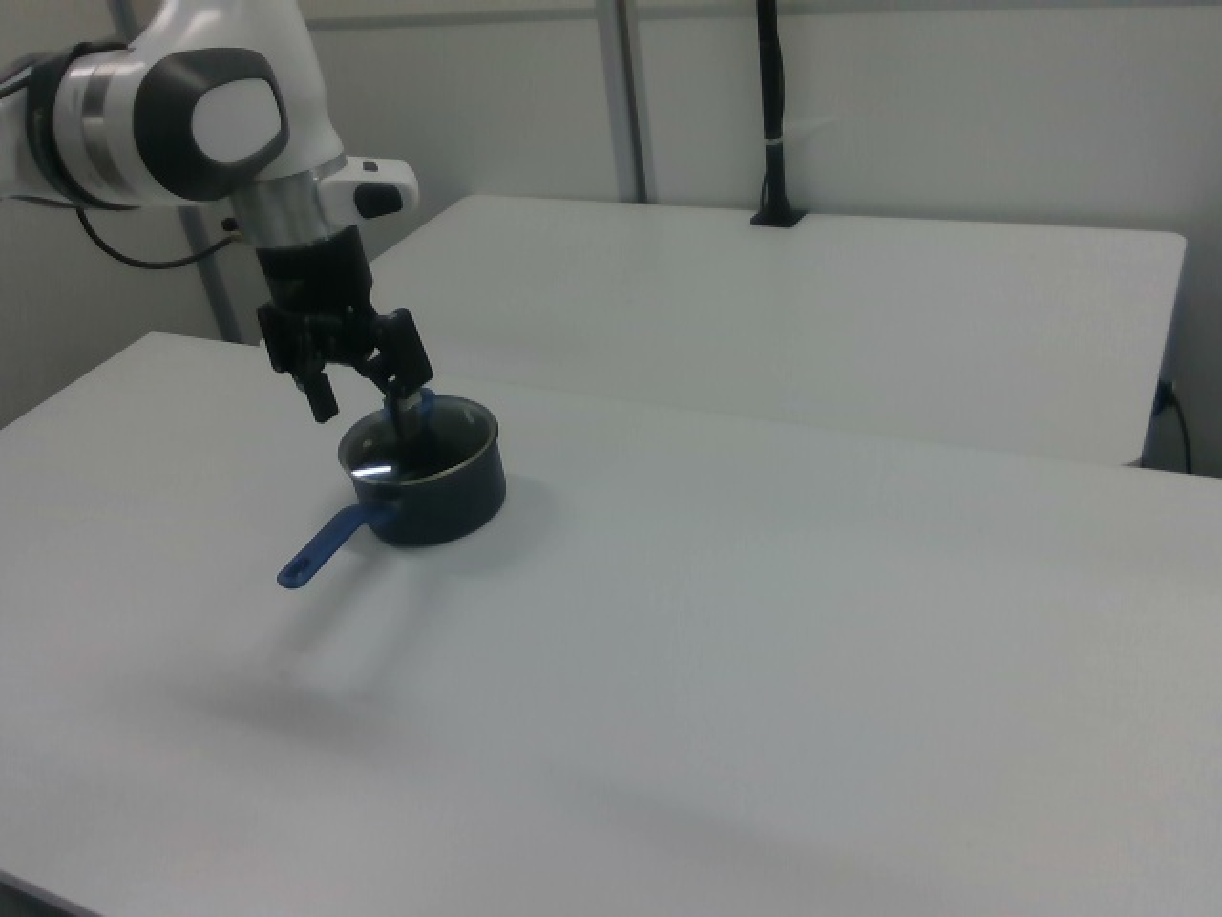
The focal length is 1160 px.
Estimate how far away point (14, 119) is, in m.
0.72
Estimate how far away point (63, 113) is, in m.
0.71
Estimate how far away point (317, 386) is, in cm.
94.2
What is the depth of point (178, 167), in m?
0.70
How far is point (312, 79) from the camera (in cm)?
78.4
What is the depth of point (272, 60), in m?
0.75
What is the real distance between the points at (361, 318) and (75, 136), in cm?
22.9
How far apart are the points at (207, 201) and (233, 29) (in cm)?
11.0
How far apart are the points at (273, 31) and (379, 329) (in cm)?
21.1
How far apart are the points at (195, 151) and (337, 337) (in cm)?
19.9
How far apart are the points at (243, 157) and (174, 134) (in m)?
0.05
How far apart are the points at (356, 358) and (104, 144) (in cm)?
23.6
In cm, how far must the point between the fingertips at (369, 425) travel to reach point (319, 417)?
4.6
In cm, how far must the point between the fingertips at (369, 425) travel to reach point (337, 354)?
7.1
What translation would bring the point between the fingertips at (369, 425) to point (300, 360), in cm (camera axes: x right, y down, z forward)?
-4.8, -5.0, -2.6
